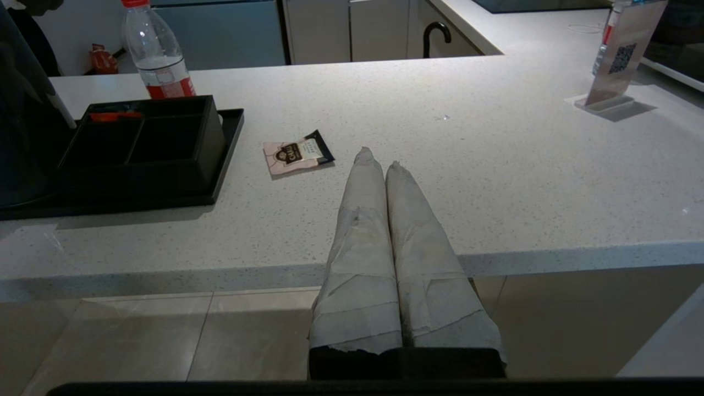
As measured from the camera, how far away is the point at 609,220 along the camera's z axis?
0.405 meters

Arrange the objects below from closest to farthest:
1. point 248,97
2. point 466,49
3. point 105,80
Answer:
1. point 248,97
2. point 105,80
3. point 466,49

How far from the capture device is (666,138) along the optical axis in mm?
530

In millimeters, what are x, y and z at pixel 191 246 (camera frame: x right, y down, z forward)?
(-177, 52, 389)

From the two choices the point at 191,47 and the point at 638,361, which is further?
the point at 191,47

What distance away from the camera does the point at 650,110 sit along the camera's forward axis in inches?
23.59

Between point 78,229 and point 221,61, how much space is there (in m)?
1.866

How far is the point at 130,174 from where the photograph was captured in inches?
16.12

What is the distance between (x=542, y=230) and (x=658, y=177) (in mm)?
209

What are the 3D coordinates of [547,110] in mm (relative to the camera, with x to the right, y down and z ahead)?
(339, -155, 613)

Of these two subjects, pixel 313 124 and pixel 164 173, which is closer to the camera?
pixel 164 173

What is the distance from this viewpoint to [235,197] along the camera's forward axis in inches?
17.85

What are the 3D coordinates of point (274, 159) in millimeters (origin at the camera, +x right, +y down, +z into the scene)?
(-113, -58, 512)

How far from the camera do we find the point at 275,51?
2018 mm

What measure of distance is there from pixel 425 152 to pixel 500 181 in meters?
0.112

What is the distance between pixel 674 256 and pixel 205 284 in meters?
0.513

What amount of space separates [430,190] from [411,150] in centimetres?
9.5

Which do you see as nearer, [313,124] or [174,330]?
[313,124]

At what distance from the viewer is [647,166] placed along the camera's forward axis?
0.480m

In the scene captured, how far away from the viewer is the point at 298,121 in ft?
1.988

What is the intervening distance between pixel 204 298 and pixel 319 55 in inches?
58.45

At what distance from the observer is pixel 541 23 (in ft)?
3.413

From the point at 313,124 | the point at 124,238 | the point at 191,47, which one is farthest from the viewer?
the point at 191,47
